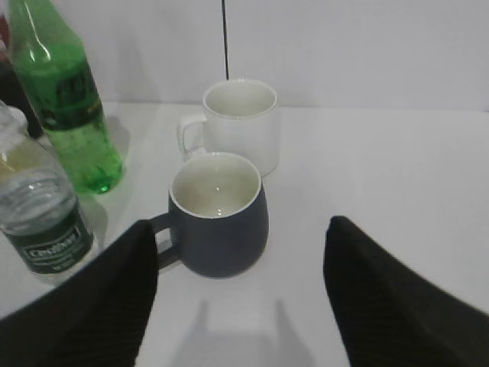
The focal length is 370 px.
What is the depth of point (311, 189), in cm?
40.1
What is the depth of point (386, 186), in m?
0.399
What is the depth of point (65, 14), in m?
0.477
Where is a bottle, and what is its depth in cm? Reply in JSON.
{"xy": [48, 59], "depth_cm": 30.9}
